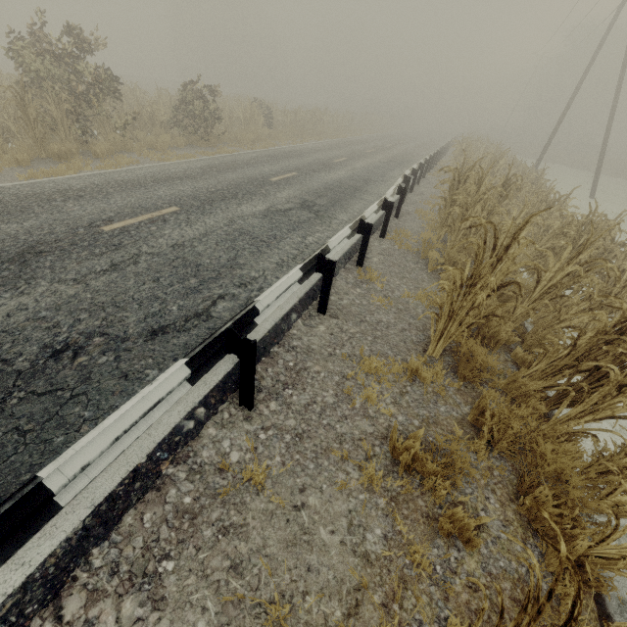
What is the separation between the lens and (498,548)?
252 centimetres

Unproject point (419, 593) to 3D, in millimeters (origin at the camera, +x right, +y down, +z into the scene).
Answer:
(748, 1969, 2207)

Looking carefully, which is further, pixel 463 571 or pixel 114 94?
pixel 114 94

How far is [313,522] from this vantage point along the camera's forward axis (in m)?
2.47

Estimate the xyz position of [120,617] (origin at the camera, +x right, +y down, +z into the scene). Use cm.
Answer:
(-116, 184, 189)

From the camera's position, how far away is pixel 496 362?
367 centimetres

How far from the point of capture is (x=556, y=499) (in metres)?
2.71

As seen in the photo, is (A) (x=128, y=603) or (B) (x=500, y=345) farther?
(B) (x=500, y=345)

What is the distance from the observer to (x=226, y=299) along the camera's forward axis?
14.5 ft

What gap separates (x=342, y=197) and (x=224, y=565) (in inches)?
371

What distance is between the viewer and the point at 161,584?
6.72 feet

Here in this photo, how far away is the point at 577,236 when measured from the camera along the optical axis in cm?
657

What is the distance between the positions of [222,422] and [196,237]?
3914mm

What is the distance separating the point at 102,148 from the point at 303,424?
11888mm

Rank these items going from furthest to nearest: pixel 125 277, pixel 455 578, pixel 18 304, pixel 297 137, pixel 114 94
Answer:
pixel 297 137 > pixel 114 94 > pixel 125 277 > pixel 18 304 > pixel 455 578

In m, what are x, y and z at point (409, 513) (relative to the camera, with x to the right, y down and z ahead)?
(0.80, 1.68, 2.63)

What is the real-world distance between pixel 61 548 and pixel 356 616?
1.97 m

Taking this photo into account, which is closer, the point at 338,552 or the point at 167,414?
the point at 338,552

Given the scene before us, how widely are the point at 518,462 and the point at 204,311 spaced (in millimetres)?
3985

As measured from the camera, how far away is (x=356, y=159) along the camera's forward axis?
637 inches

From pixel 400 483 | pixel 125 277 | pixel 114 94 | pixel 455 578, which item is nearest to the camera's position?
pixel 455 578
